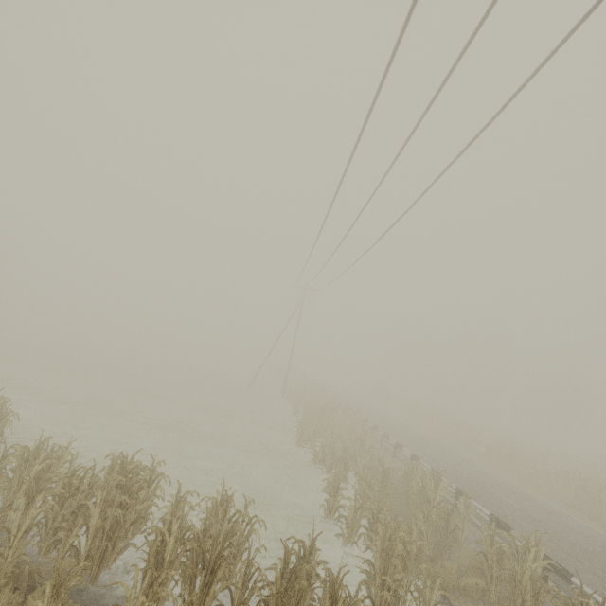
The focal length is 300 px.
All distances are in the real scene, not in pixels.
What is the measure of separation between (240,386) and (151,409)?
16416 millimetres

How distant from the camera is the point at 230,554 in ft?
17.0

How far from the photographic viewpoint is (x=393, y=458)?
18156 millimetres

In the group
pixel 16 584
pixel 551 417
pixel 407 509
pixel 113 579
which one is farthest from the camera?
pixel 551 417

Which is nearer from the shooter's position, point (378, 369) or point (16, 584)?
point (16, 584)

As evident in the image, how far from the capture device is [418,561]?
841cm

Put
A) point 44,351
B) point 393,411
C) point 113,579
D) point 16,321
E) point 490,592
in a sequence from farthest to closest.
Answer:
point 16,321 → point 393,411 → point 44,351 → point 490,592 → point 113,579

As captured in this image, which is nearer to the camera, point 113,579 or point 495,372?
point 113,579

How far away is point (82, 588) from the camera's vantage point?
5676 mm

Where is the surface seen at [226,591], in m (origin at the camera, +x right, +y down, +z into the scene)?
(-1.64, 6.20, 6.52)

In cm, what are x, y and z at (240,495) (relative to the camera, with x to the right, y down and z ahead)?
(-233, 725, 1140)

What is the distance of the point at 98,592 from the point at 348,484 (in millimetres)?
10178

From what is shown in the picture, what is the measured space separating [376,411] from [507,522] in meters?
23.0

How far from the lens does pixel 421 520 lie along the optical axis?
9102 mm

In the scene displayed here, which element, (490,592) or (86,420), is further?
(86,420)
